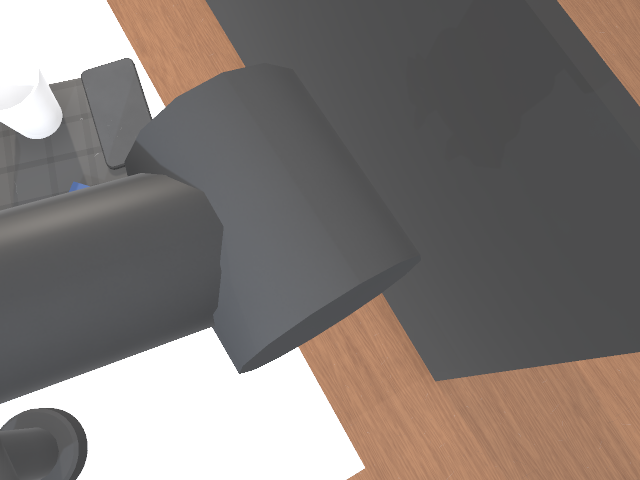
Is the cup near <17, 86> nearer to the camera than the spot at <177, 302>, or the other way round? Answer in a sentence.
That would be the spot at <177, 302>.

Say the depth of the phone near <116, 108>. Tell me briefly.
777 mm or so.

What's the depth to the spot at <630, 11>? Tell me briefly.
About 1620 mm.

Find the depth of the spot at <616, 0>. Answer in a sentence.
It's 1629 mm away.

